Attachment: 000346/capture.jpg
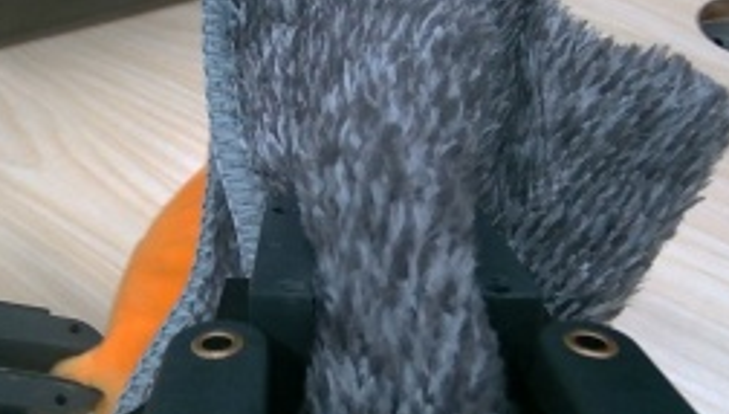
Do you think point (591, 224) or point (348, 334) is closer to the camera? Point (348, 334)
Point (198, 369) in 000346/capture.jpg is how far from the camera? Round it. About 7 cm
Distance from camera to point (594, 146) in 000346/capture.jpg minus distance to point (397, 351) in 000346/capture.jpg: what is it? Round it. About 4 cm
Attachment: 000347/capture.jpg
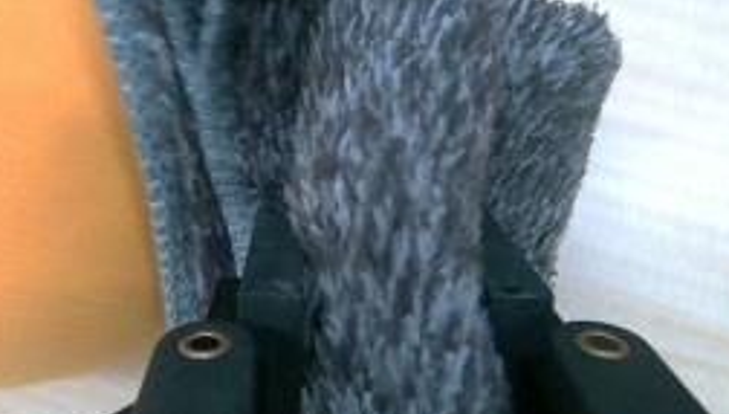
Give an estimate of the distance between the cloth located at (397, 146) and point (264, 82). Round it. About 3 cm
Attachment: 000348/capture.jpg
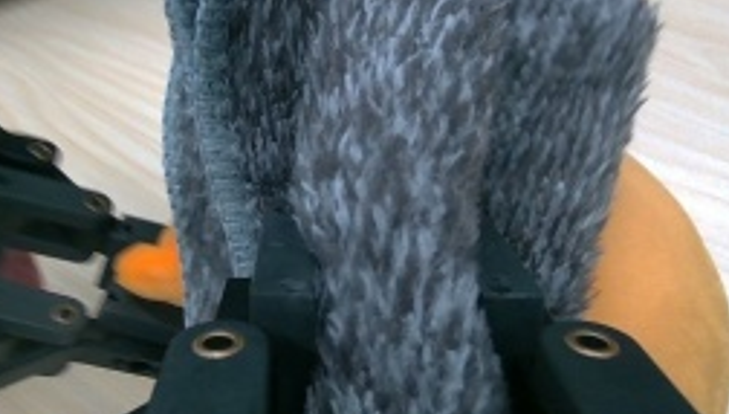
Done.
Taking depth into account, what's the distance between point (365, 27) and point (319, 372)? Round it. About 4 cm
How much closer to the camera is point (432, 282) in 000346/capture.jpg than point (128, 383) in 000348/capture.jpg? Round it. 16 cm
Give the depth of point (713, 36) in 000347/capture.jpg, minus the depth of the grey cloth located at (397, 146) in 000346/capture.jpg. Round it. 13 cm
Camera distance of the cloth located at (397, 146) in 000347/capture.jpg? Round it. About 8 cm
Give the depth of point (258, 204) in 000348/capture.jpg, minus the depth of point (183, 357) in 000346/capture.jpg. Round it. 3 cm
